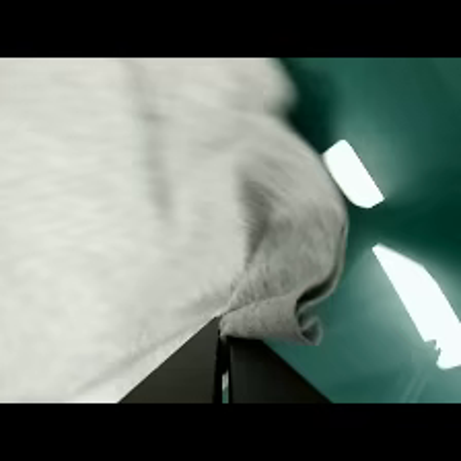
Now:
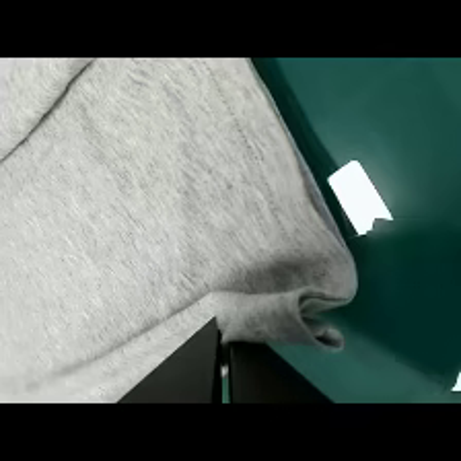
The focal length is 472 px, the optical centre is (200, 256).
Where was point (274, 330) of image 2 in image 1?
moved
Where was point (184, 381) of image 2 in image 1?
on the gripper
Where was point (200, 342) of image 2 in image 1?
on the gripper
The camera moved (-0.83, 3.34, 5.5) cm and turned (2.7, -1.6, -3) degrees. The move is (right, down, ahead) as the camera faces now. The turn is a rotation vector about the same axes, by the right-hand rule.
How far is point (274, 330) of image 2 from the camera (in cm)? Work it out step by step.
Match in image 1: it moved, so can't triangulate
Depth ≈ 14.6 cm
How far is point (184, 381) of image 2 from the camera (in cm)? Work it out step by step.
Match in image 1: it moves with the camera, so can't triangulate
Depth ≈ 11.5 cm
